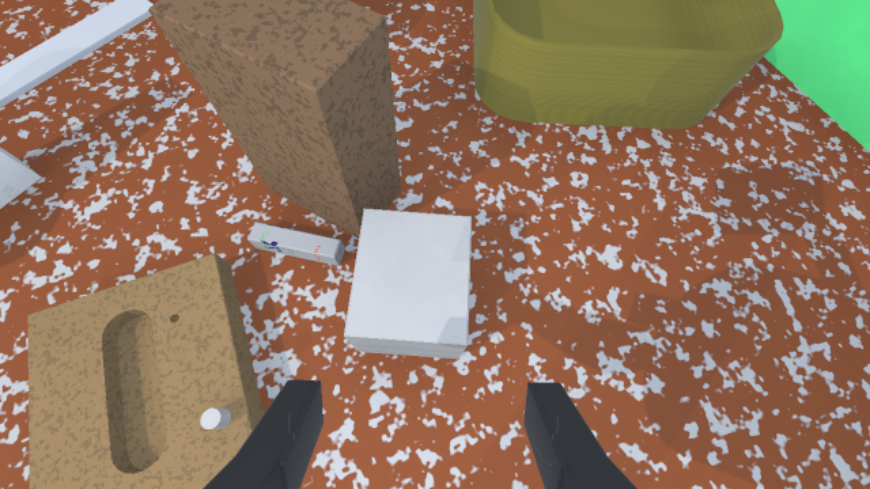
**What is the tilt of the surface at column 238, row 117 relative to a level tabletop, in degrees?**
90 degrees

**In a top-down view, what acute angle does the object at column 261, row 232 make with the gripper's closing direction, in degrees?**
12 degrees

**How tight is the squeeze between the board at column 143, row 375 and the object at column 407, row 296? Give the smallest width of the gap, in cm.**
5 centimeters

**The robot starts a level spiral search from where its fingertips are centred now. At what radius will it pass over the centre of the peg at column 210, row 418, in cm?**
9 centimeters

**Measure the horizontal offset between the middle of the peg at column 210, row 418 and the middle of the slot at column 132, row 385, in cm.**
5 centimeters

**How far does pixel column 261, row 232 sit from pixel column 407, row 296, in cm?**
10 centimeters

